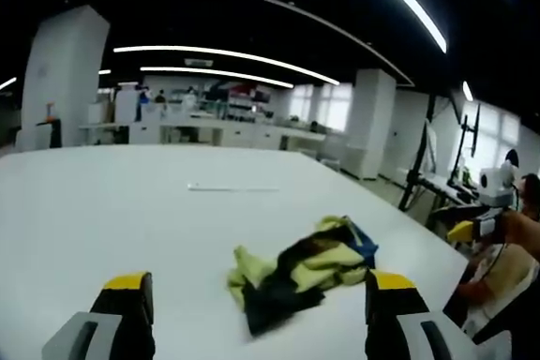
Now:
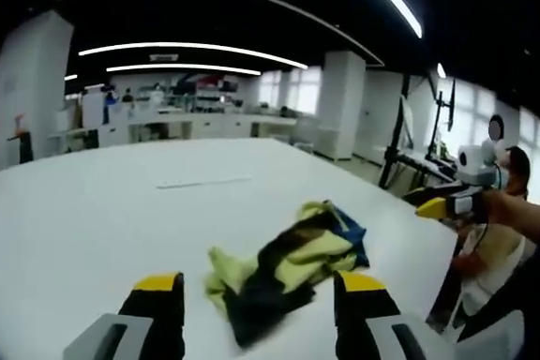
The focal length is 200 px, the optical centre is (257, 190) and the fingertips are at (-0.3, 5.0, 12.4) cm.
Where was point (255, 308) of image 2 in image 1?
[270, 303]
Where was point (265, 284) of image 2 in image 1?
[281, 283]
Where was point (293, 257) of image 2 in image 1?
[309, 262]
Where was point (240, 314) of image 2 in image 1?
[256, 306]
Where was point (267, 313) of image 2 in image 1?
[279, 309]
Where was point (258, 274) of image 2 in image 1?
[275, 273]
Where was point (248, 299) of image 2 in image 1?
[265, 294]
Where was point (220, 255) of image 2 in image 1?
[244, 254]
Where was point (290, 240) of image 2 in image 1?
[307, 247]
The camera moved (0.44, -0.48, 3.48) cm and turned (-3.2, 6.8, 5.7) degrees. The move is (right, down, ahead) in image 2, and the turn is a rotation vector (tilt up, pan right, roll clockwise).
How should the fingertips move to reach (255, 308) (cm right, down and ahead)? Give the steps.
Match in image 1: (270, 303)
Lens distortion: too large to triangulate
Estimated depth ≈ 19.1 cm
Right of the camera ≈ -0.3 cm
Down from the camera ≈ 12.9 cm
Offset = (right, down, depth) - fingertips = (-0.3, 12.9, 19.1) - (-0.3, 5.0, 12.4) = (0.0, 7.9, 6.7) cm
Between the fingers? no
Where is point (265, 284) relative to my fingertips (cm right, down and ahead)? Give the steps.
Match in image 1: (281, 283)
Lens distortion: small
With the camera's turn undone = (281, 283) rotated by (3.2, -6.8, -5.7) degrees = (265, 267)
Disparity in y = 267 - 284 = -17 px
Pixels from centre = 267 - 190 = 77 px
Depth = (focal length × move down - pixels from centre × move ahead) / disparity = (200 × (-0.48) - 77 × 3.48) / (-17) = (-96 - 267.96) / (-17) = -363.96 / (-17) = 21.4 cm
Right of the camera ≈ 0.9 cm
Down from the camera ≈ 10.9 cm
Offset = (right, down, depth) - fingertips = (0.9, 10.9, 21.4) - (-0.3, 5.0, 12.4) = (1.2, 5.9, 9.0) cm
Between the fingers? no
